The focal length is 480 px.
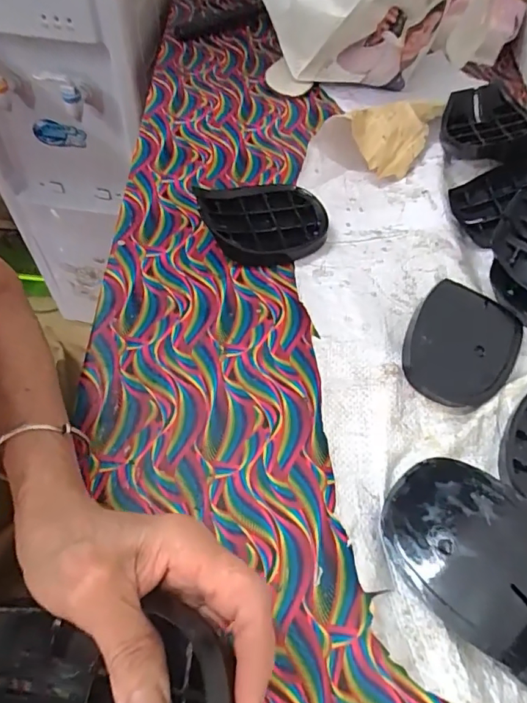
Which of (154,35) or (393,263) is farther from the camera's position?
(154,35)

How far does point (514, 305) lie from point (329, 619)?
1.023 ft

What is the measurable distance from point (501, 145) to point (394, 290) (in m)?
0.23

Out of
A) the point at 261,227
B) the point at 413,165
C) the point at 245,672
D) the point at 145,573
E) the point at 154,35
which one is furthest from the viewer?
the point at 154,35

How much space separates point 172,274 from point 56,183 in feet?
1.87

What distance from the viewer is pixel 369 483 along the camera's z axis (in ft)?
1.14

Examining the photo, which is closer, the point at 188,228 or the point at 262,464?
the point at 262,464

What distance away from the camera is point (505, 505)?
0.31 meters

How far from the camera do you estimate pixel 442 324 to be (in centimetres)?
38.7

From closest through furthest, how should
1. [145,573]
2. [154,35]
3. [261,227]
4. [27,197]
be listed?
1. [145,573]
2. [261,227]
3. [154,35]
4. [27,197]

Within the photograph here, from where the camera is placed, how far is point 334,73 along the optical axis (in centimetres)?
60.2

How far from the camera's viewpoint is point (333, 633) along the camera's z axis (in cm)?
30.0

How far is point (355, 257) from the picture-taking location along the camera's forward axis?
0.45 meters

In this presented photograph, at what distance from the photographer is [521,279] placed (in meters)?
0.43

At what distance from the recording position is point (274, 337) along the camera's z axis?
16.11 inches

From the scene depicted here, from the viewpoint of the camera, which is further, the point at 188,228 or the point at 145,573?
the point at 188,228

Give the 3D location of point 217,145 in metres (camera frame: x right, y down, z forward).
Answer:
(-0.052, -0.233, 0.541)

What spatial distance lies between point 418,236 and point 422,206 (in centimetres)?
4.6

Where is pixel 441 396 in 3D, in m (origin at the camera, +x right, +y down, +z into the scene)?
(0.145, 0.036, 0.387)

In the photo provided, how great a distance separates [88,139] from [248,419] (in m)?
0.65

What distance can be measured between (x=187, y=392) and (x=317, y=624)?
0.18 m

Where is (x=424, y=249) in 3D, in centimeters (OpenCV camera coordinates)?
(15.4, -9.7, 45.4)

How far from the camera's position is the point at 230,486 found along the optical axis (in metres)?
0.34
